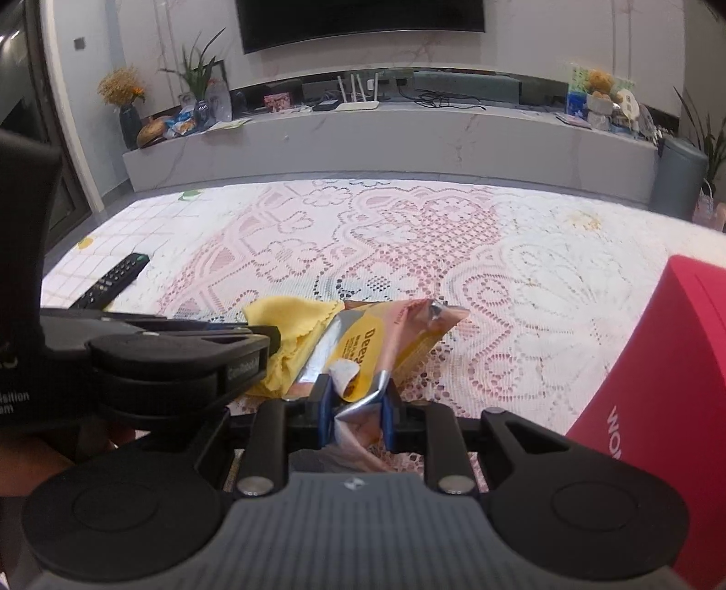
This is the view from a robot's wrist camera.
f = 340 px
pixel (612, 227) vs pixel (541, 85) nearer: pixel (612, 227)
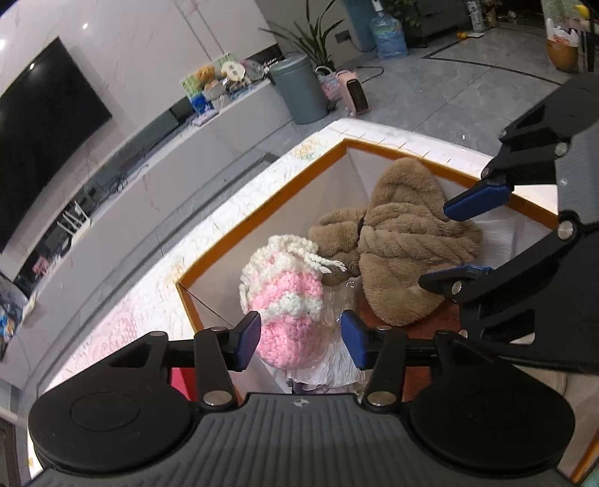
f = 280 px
pixel (474, 118) vs pixel (429, 148) nearer: pixel (429, 148)
